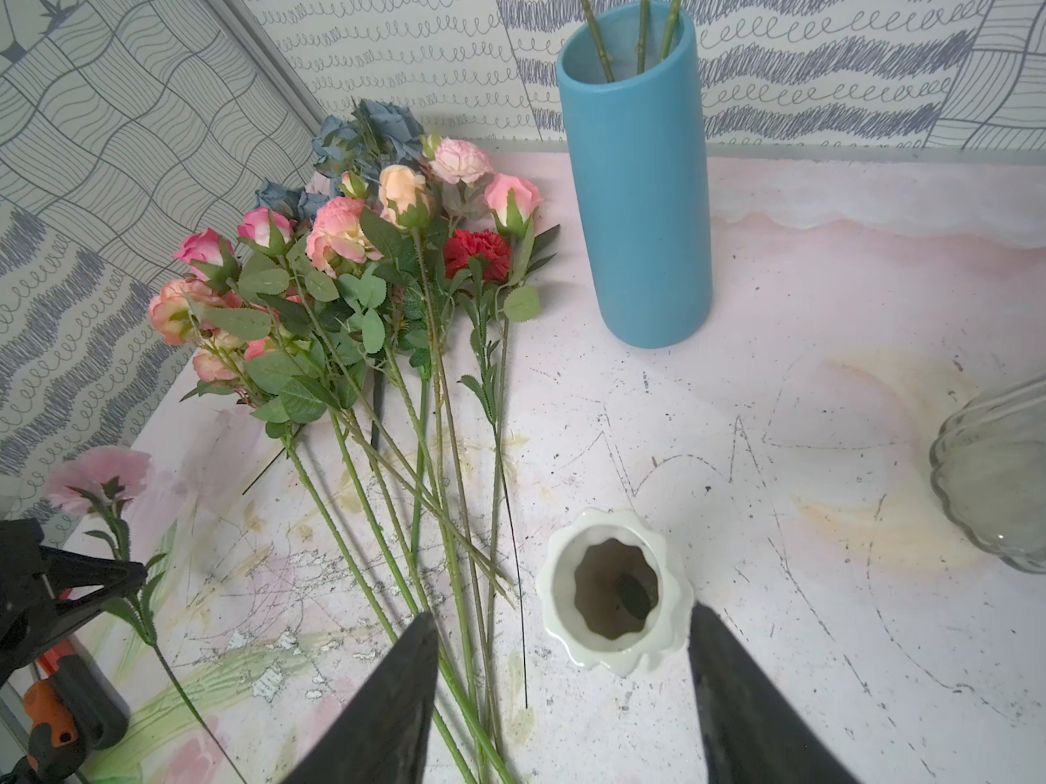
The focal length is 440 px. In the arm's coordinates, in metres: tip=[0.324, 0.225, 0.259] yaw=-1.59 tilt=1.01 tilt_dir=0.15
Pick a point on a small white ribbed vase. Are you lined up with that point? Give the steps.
Small white ribbed vase: at (614, 655)
Where the gripper would land if lowered vertically: (608, 642)
Gap right in the picture ≈ 0.002 m
Gap up in the picture ≈ -0.004 m
Picture right, in the arm's axes = (cos(yaw), sin(yaw)) = (cos(-1.59), sin(-1.59)) = (-0.019, -1.000)
Picture up, in the arm's axes = (-sin(yaw), cos(yaw)) = (1.000, -0.019)
Move = gap right · picture right + gap up · picture up = 0.002 · (-0.019, -1.000) + (-0.004) · (1.000, -0.019) = (-0.004, -0.002) m
New position = tip + move = (0.324, 0.225) + (-0.004, -0.002) = (0.320, 0.223) m
Distance to move = √((-0.004)² + (-0.002)²) = 0.004 m
Lined up (within 0.02 m)? 0.004 < 0.02, so yes
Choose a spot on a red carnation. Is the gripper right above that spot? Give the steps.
Red carnation: at (477, 250)
Where the gripper would land if lowered vertically: (608, 642)
Gap right in the picture ≈ -0.131 m
Gap up in the picture ≈ 0.310 m
Picture right, in the arm's axes = (cos(yaw), sin(yaw)) = (cos(-1.59), sin(-1.59)) = (-0.019, -1.000)
Picture up, in the arm's axes = (-sin(yaw), cos(yaw)) = (1.000, -0.019)
Move = gap right · picture right + gap up · picture up = -0.131 · (-0.019, -1.000) + 0.310 · (1.000, -0.019) = (0.312, 0.125) m
New position = tip + move = (0.324, 0.225) + (0.312, 0.125) = (0.636, 0.350) m
Distance to move = √(0.312² + 0.125²) = 0.336 m
Lined up (within 0.02 m)? 0.336 ≥ 0.02, so no
